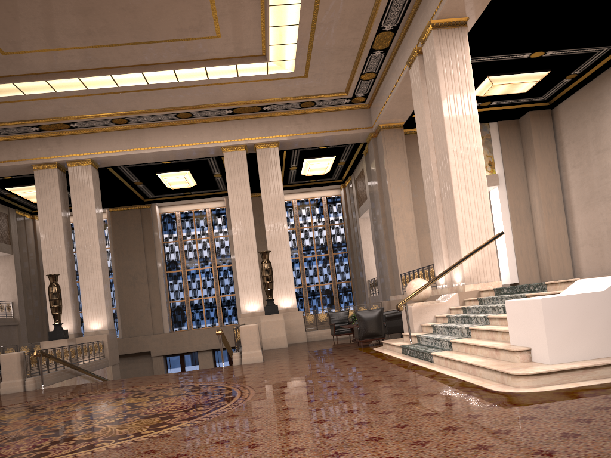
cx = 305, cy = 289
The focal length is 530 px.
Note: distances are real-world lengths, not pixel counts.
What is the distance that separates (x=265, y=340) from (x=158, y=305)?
9653 mm

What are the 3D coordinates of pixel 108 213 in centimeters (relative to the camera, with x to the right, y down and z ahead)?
(-854, -328, 2283)

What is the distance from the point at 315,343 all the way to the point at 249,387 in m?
7.57

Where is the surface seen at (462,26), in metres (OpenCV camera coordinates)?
(3.11, -5.22, 10.43)

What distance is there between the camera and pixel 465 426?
3814 mm

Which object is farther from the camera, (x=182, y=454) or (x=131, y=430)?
(x=131, y=430)

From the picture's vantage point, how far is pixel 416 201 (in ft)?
55.1

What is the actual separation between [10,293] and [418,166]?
16061 mm

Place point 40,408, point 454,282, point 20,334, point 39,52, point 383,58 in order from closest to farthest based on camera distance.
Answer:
point 40,408 < point 454,282 < point 39,52 < point 383,58 < point 20,334

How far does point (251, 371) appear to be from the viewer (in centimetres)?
931

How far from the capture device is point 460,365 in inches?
254

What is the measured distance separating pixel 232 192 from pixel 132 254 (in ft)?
27.3

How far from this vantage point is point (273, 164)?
1657 centimetres

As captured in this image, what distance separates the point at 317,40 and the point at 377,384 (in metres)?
9.49

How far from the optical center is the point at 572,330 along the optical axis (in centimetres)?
525

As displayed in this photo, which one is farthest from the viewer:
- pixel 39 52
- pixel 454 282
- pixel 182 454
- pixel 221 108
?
pixel 221 108

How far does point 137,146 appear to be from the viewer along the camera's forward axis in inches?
635

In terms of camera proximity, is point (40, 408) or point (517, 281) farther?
point (517, 281)

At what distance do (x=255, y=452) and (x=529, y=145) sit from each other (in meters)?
16.0

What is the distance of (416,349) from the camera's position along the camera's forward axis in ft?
27.3

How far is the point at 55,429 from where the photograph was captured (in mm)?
5757

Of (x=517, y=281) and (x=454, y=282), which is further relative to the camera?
(x=517, y=281)

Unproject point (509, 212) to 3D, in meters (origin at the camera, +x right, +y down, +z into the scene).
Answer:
(6.62, -2.49, 17.03)
